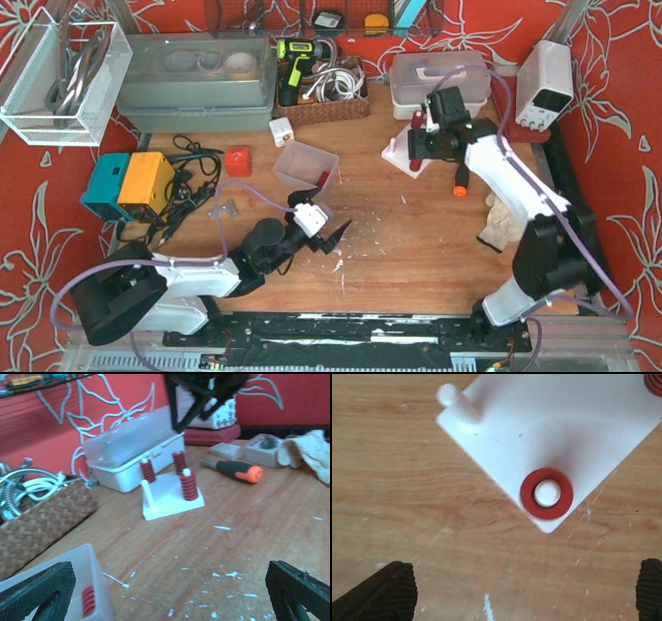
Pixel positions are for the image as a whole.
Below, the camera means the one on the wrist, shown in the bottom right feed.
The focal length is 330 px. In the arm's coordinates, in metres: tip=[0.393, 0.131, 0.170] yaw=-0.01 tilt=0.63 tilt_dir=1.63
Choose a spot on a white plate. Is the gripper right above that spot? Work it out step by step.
White plate: pixel (552, 405)
Spot straight below the gripper: (540, 539)
Error right in the image: about 0.010 m
Error up in the image: about 0.098 m
Image right, in the arm's axes = (cos(yaw), sin(yaw)) = (cos(-0.01), sin(-0.01)) = (1.000, -0.010)
Image up, in the arm's axes = (-sin(yaw), cos(yaw)) = (0.010, 1.000)
Move = error right * image right + error up * image up = 0.010 * (1.000, -0.010) + 0.098 * (0.010, 1.000) = (0.011, 0.098) m
New position = tip + move = (0.393, 0.131) + (0.011, 0.098) = (0.404, 0.229) m
Length of the move = sqrt(0.011^2 + 0.098^2) = 0.099 m
Lined up (within 0.02 m)? 0.099 >= 0.02, so no
